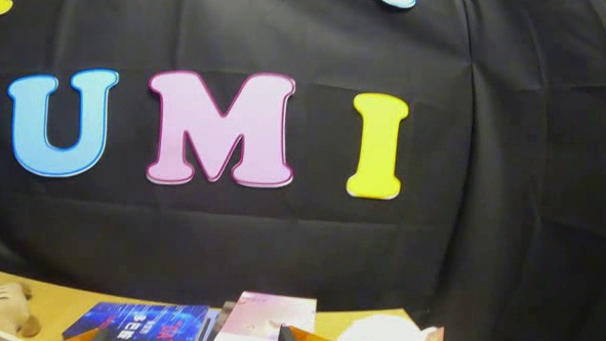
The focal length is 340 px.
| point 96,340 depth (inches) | 3.9 |
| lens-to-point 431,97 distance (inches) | 37.9 |
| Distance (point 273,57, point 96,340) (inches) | 33.9 |
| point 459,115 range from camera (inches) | 38.8 |
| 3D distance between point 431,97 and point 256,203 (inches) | 25.0 |
